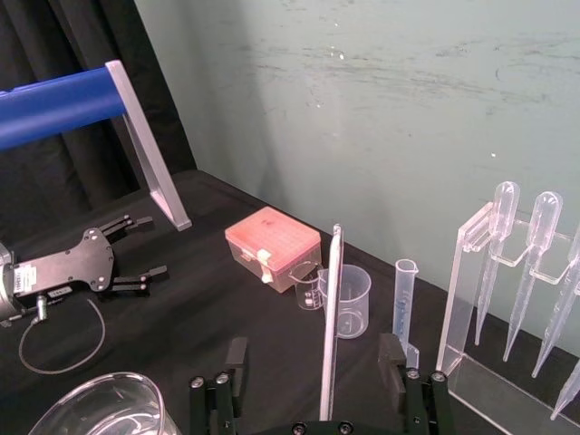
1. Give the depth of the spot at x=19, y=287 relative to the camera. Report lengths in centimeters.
Roughly 36.5 centimeters.
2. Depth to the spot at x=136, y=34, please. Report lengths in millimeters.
Roughly 812 millimeters.
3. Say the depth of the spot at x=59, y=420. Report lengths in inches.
Roughly 9.8 inches.
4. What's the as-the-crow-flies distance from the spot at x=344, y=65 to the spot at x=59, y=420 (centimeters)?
Roughly 71.4 centimeters.
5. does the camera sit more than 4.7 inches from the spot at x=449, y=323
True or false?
True.
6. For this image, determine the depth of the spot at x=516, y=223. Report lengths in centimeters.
Roughly 24.9 centimeters.
